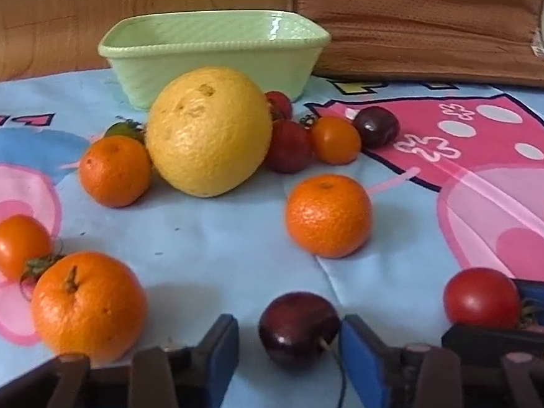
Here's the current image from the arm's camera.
Relative to the camera, the green bowl sits at a depth of 30.4 cm.
The span of the yellow fruit at x=209, y=124 from edge to edge is 6.2 cm.
